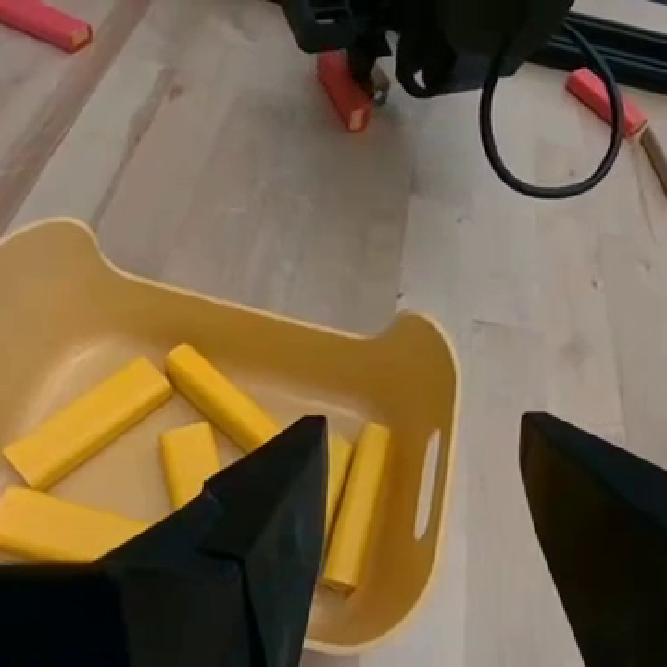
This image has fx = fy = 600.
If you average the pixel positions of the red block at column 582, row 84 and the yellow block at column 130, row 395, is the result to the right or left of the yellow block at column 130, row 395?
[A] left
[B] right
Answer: B
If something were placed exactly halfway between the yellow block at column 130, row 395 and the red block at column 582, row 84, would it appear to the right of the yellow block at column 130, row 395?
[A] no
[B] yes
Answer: B
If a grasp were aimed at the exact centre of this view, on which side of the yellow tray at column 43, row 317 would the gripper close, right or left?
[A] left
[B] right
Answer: B
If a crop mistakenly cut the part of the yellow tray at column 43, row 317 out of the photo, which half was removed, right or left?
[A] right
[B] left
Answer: B
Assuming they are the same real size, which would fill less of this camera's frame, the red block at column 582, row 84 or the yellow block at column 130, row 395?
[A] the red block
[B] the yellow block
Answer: A
